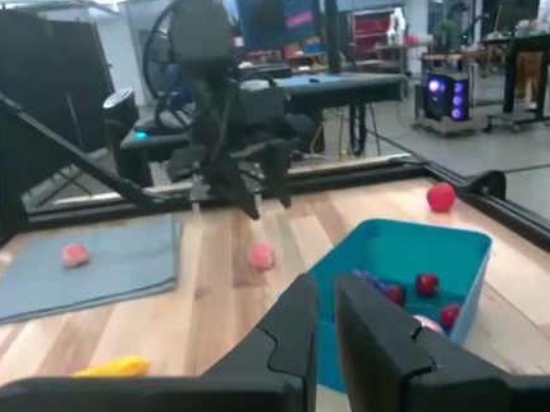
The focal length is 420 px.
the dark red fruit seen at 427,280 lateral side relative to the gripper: Right.
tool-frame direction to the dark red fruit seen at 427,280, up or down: Down.
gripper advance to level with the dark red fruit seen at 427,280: 26.3 cm.
